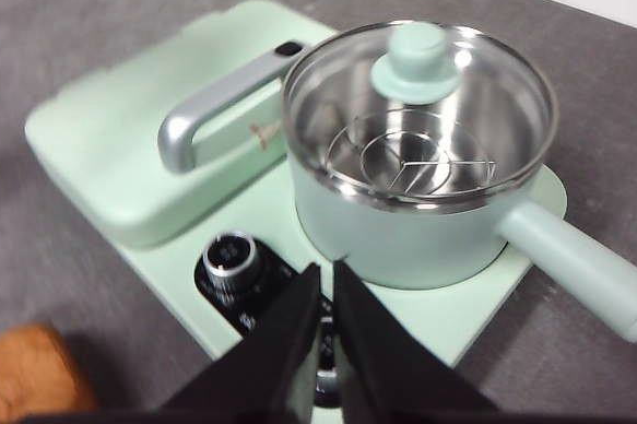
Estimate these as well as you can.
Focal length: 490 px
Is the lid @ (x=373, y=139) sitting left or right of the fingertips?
Right
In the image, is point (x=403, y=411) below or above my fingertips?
Below
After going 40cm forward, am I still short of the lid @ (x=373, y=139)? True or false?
False
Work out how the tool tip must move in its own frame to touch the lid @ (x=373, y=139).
Right: 3.4cm, down: 4.1cm, forward: 22.7cm
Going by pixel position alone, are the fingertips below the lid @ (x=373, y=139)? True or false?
True
